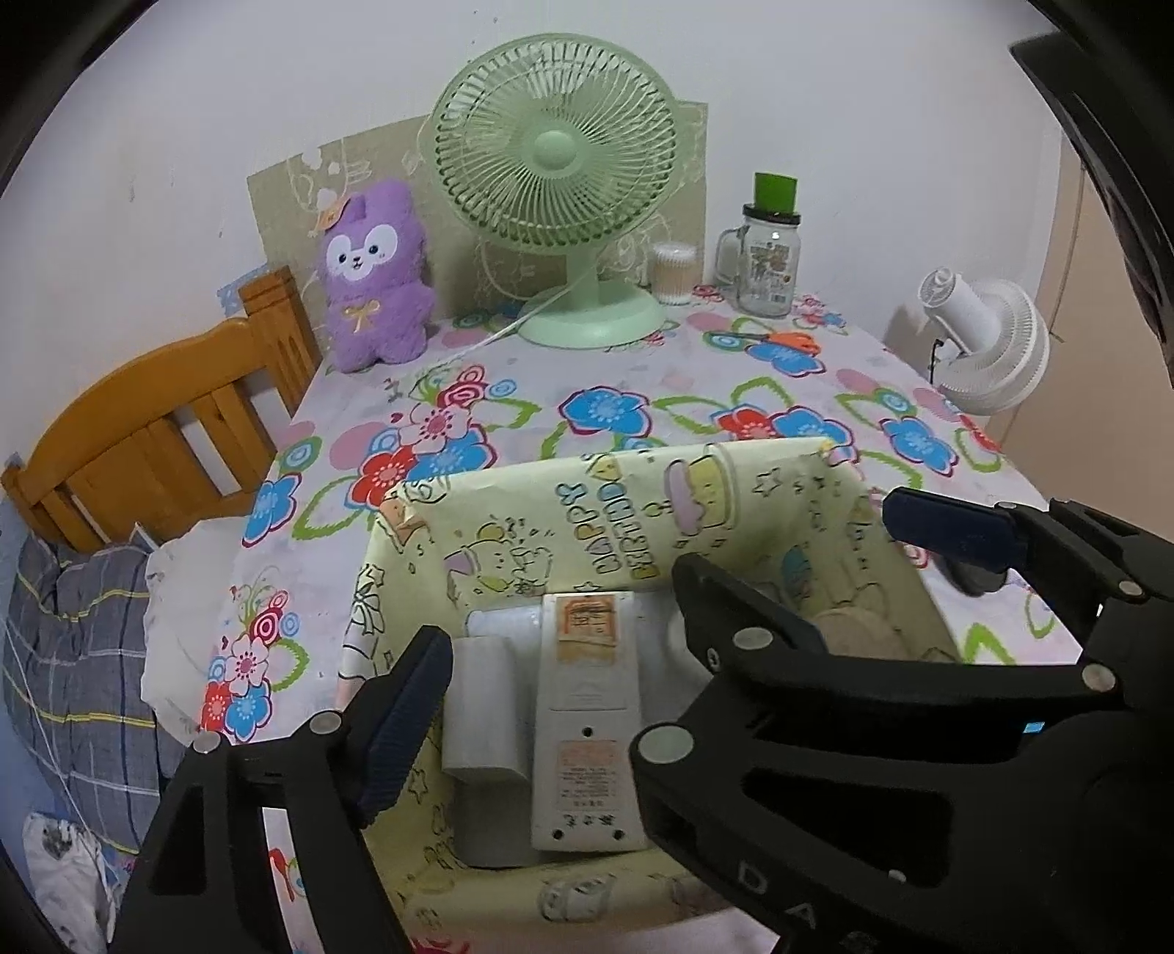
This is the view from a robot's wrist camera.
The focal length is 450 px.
- Ranking the green fan and the yellow cartoon-print box by distance from the camera, which comes out farther?
- the green fan
- Along the viewing direction, how far away is the white charger block? Answer in inches.
- 6.1 inches
- Please check if the orange label's width goes beyond 2 inches. Write 1 for yes and 0 for no.
- 0
- Taking depth into account, what's the distance between the green fan @ (558, 147) and the white charger block @ (485, 705)? Answer in inches.
- 14.5 inches
- Please tell me the depth of the purple plush as seen from the camera. Answer in inches.
- 15.5 inches
